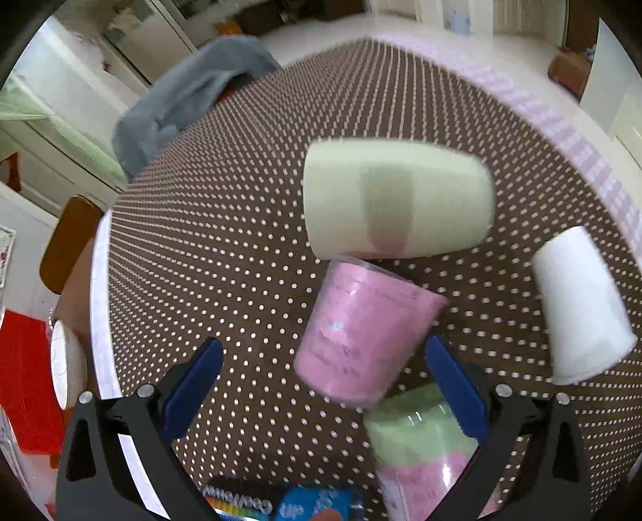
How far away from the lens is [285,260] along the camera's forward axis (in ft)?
0.63

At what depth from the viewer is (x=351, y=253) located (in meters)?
0.13

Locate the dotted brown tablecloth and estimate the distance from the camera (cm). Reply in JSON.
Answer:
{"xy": [241, 225], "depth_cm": 21.9}

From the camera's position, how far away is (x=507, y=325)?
132mm

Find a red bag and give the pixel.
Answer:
(24, 385)

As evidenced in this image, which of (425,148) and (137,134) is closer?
(425,148)

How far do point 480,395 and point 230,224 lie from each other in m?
0.23

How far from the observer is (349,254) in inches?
5.23

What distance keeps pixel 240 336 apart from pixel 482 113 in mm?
330

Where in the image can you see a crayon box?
[317,503]

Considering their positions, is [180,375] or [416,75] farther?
[416,75]

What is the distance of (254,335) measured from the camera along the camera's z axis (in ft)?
0.60

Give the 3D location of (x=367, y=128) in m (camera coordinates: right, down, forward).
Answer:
(0.046, -0.143, 0.217)

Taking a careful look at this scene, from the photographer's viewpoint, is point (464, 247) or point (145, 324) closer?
point (464, 247)

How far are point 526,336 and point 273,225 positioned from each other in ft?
0.72

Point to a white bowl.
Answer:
(68, 369)

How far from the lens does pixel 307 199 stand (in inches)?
4.72

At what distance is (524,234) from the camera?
14.4 cm

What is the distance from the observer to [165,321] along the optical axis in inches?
8.40

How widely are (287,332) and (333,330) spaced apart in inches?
2.83

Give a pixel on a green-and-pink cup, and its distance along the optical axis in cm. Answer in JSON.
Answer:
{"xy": [417, 445], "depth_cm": 8.0}

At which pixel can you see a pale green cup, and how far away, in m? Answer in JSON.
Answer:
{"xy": [397, 204], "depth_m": 0.116}

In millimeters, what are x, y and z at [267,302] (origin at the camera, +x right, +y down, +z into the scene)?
(-42, 26, 186)
